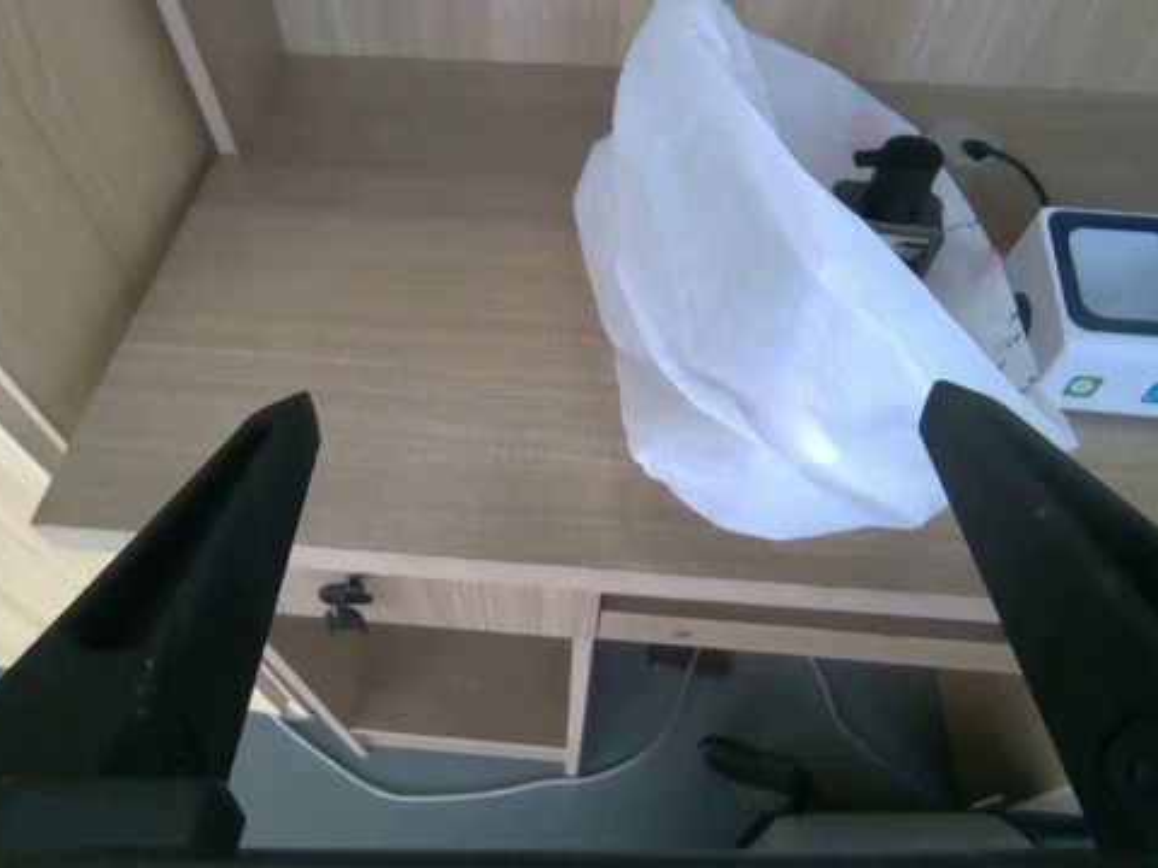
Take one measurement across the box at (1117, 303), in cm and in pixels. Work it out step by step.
Physical span ≈ 12.2 cm
Edge pixels: (1094, 210), (1146, 416)
Span in pixels = √((1146 − 1094)² + (416 − 210)²) = 212 px
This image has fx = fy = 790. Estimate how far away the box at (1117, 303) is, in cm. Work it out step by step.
Depth = focal length × physical span / span in pixels = 790 × 12.2 / 212 = 45.5 cm
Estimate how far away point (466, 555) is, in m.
0.396
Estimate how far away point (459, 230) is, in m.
0.534
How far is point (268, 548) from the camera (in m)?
0.110
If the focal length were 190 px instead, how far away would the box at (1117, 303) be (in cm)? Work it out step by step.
Depth = focal length × physical span / span in pixels = 190 × 12.2 / 212 = 10.9 cm
